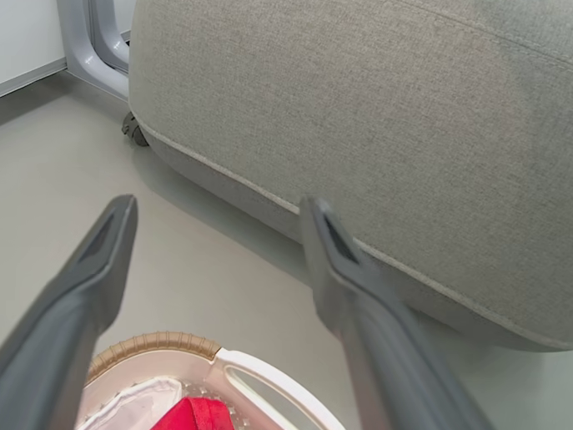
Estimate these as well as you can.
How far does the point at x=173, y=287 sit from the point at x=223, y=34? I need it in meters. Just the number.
0.282
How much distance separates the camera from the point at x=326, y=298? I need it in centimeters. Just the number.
9.3
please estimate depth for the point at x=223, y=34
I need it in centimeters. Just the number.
35.4
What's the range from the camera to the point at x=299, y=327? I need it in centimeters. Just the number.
47.9
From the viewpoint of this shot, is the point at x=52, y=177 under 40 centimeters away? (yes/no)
no
